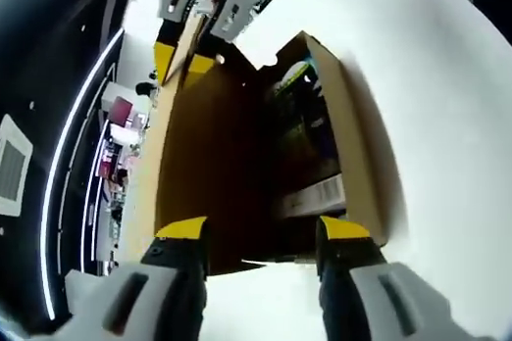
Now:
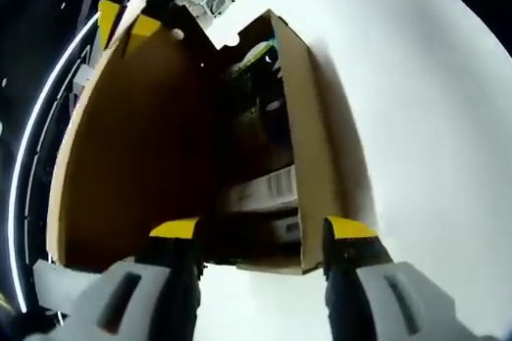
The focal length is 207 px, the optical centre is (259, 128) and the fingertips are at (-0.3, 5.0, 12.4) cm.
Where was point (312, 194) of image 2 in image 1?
[356, 197]
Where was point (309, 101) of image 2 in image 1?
[347, 116]
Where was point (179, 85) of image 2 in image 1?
[229, 108]
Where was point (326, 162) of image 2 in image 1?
[364, 168]
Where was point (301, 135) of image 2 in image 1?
[344, 148]
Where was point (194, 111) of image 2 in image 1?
[244, 129]
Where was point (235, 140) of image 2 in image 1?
[284, 154]
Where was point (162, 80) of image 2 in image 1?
[215, 106]
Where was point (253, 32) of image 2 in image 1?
[290, 53]
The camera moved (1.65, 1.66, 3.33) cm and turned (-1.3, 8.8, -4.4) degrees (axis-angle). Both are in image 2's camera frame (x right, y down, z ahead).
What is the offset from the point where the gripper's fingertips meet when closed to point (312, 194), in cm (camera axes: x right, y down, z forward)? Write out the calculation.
Match in image 1: (356, 197)
Lens distortion: too large to triangulate
Depth ≈ 14.4 cm
Right of the camera ≈ 3.9 cm
Down from the camera ≈ 4.9 cm
From the fingertips = (right, down, depth) − fingertips = (3.9, 4.9, 14.4) − (-0.3, 5.0, 12.4) = (4.2, -0.1, 2.0) cm
Is that point where the fingertips would close? no
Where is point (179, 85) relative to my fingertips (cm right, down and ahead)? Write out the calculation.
Match in image 1: (229, 108)
Lens distortion: too large to triangulate
Depth ≈ 24.4 cm
Right of the camera ≈ -10.2 cm
Down from the camera ≈ -5.4 cm
From the fingertips = (right, down, depth) − fingertips = (-10.2, -5.4, 24.4) − (-0.3, 5.0, 12.4) = (-9.9, -10.4, 12.0) cm
Is that point where the fingertips would close? no
